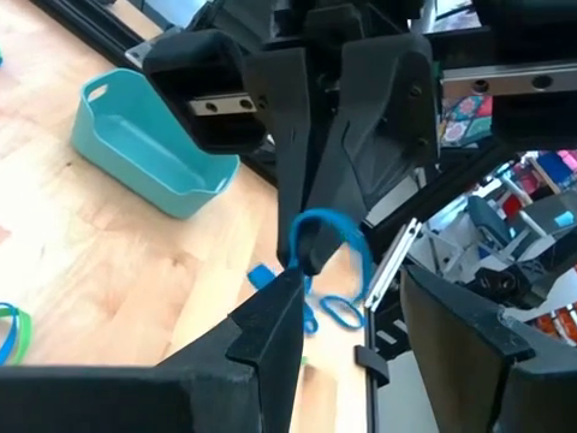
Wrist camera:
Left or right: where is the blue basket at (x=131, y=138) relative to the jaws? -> Left, judging by the image.
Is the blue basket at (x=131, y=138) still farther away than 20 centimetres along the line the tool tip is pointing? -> yep
